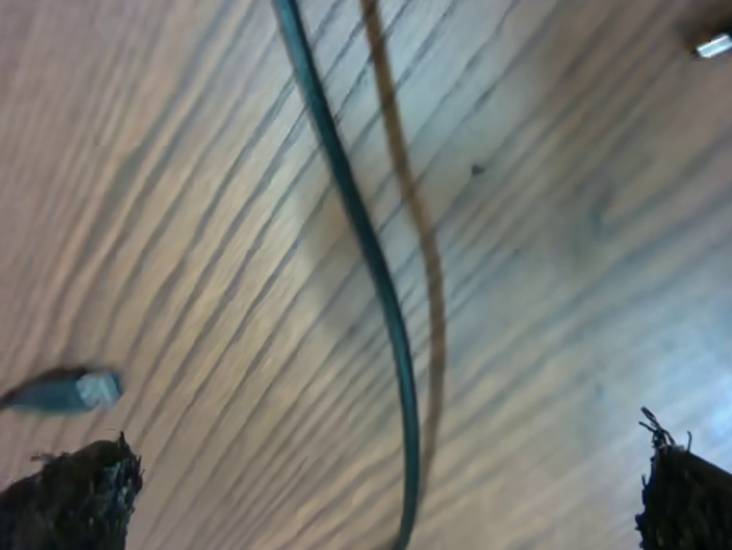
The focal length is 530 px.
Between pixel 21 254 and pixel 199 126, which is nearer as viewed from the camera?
pixel 199 126

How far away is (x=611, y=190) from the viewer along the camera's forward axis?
0.452 feet

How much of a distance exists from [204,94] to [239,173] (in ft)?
0.080

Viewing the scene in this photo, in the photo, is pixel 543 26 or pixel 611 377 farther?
pixel 611 377

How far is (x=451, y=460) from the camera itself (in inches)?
7.19

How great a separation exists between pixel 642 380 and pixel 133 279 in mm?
171

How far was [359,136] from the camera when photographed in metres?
0.149

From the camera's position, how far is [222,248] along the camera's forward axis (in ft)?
0.568

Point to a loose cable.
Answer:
[370,258]

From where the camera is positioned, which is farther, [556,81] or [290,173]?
[290,173]

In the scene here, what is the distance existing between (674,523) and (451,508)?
11.8 centimetres

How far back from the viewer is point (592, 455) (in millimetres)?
169

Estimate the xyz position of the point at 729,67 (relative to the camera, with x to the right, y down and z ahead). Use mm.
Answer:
(88, -50, 121)

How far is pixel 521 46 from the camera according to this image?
0.429 ft

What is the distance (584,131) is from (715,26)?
37 millimetres

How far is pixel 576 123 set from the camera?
134 mm

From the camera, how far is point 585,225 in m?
0.143

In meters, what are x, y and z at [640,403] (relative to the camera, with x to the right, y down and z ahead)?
(0.086, 0.040, 0.158)
